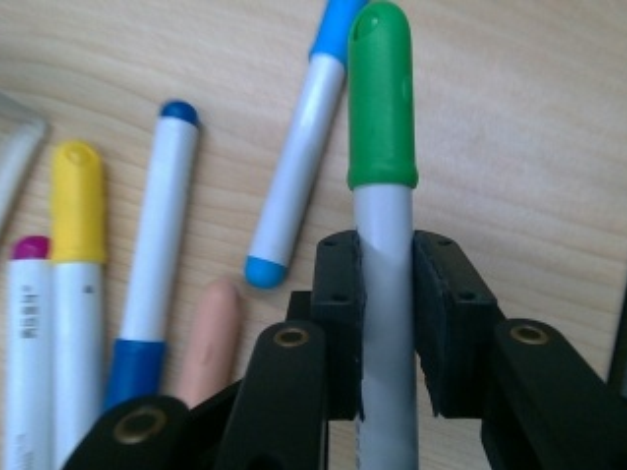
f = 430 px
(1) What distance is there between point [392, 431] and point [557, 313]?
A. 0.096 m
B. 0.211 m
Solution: A. 0.096 m
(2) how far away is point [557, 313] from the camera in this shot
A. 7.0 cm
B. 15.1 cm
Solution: B. 15.1 cm
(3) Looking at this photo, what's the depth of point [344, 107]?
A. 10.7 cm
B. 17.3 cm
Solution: B. 17.3 cm
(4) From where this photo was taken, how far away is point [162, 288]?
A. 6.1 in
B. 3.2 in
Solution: A. 6.1 in
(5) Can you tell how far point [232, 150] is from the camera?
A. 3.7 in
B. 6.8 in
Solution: B. 6.8 in
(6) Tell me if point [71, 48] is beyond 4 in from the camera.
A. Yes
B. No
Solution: A. Yes
